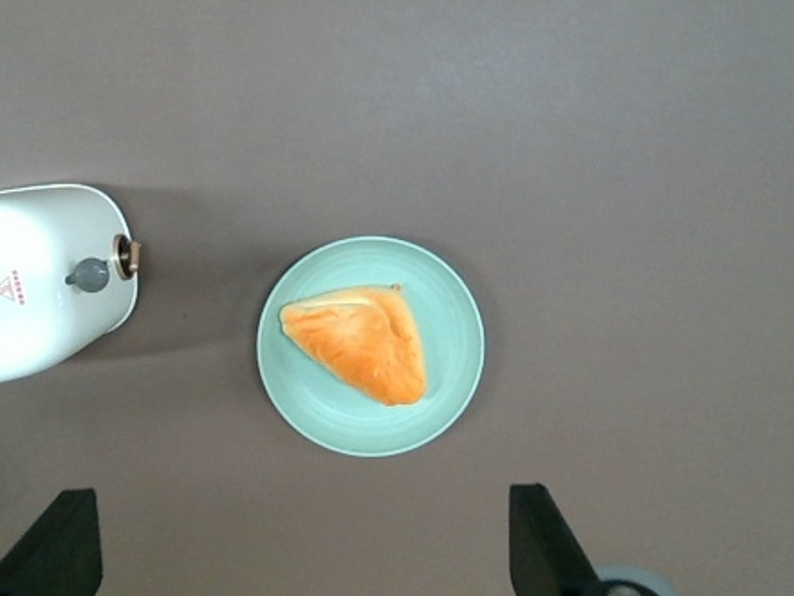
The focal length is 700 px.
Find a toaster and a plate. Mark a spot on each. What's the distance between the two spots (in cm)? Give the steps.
Toaster: pixel (47, 286), depth ≈ 46.9 cm
Plate: pixel (336, 416), depth ≈ 63.2 cm
Difference across the image ≈ 23.0 cm
Depth difference = 63.2 − 46.9 = 16.3 cm
Distance = √(difference across the image² + depth difference²) = √(23.0² + 16.3²) = 28.2 cm
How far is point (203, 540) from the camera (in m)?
0.659
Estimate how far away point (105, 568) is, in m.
0.663
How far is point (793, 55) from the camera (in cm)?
59.8
